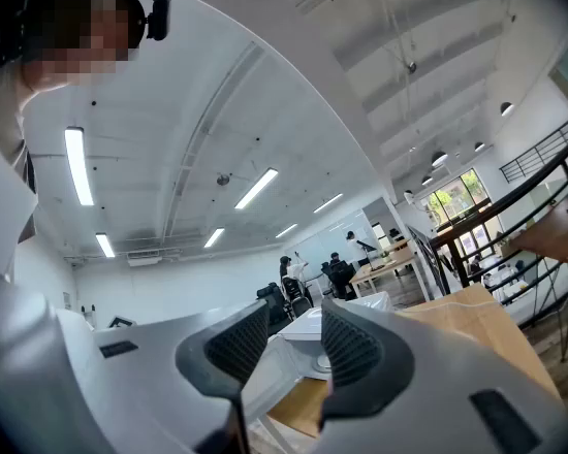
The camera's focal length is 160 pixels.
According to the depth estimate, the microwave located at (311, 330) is 52 cm from the camera.
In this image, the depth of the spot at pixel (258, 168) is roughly 349 cm.
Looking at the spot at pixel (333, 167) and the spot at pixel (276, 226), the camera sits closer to the spot at pixel (333, 167).
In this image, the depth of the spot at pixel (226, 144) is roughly 260 cm.
